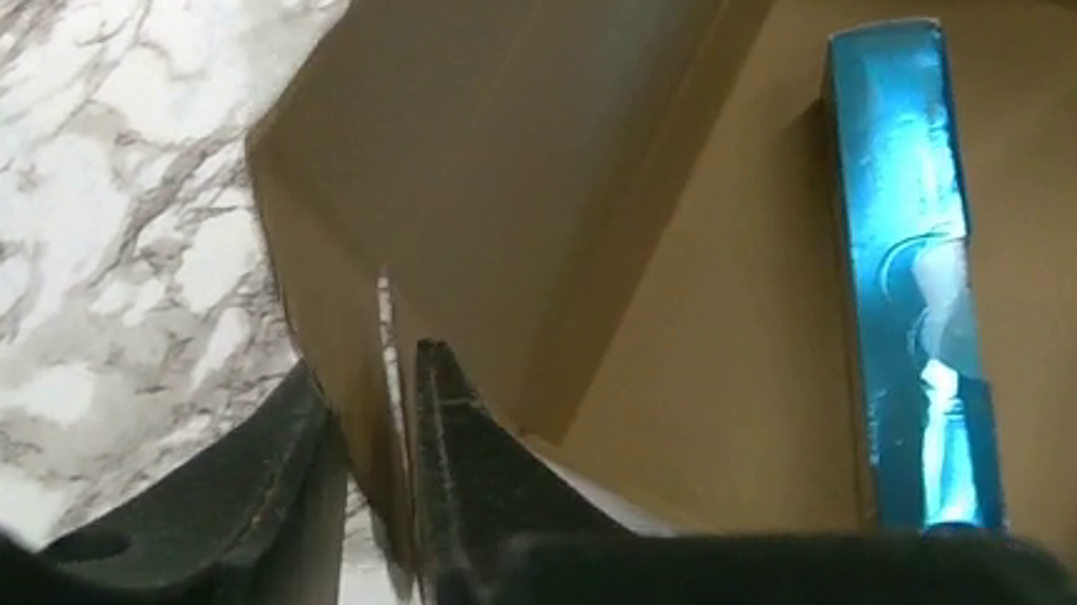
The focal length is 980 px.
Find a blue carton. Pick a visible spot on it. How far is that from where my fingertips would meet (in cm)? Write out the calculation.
Where the fingertips would meet: at (381, 363), depth ≈ 14.9 cm
Blue carton: at (925, 408), depth ≈ 29.8 cm
Forward = object depth - fingertip depth = 29.8 - 14.9 = 14.9 cm
Right of the fingertips ≈ 16.0 cm
Down from the fingertips ≈ 3.3 cm
Straight-line distance = √(forward² + right² + down²) = √(14.9² + 16.0² + 3.3²) = 22.1 cm
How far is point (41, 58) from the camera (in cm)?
55.3
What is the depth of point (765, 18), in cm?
40.4
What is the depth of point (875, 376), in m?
0.305
